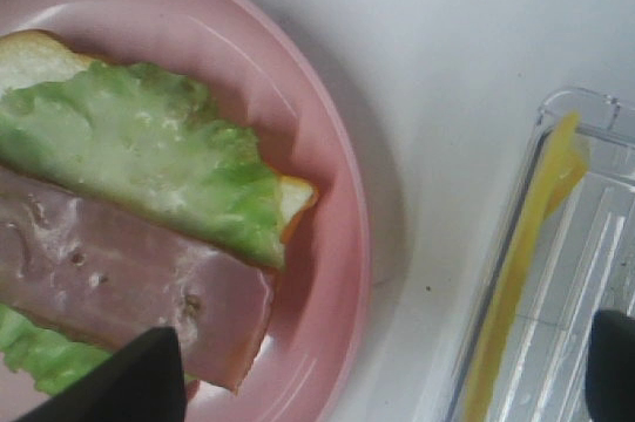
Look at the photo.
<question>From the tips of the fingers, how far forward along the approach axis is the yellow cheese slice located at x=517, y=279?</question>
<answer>around 38 mm</answer>
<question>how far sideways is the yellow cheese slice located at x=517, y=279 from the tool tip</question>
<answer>right by 38 mm</answer>
